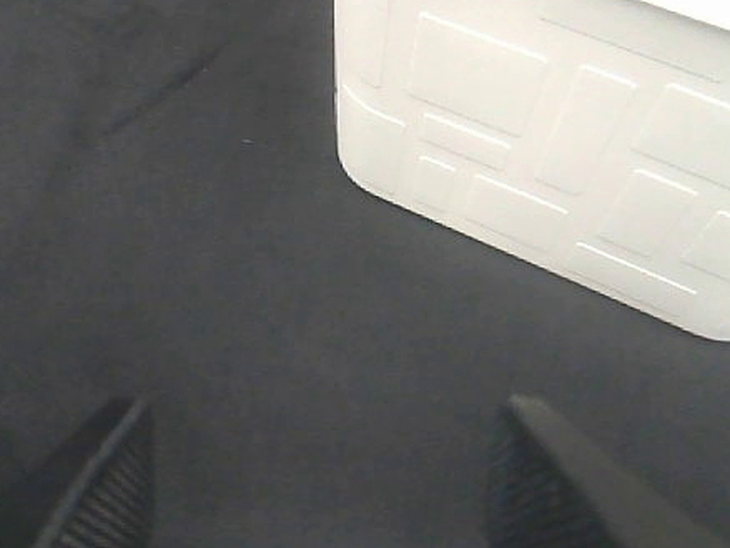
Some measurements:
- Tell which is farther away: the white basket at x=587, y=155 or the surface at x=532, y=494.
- the white basket at x=587, y=155
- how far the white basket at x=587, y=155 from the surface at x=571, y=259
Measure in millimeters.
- 77 mm
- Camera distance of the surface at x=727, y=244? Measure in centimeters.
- 30.8 cm
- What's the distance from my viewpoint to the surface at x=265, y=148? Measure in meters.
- 0.421 m
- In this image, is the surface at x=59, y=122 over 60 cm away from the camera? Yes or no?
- no
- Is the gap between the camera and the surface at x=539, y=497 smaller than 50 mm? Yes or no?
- no
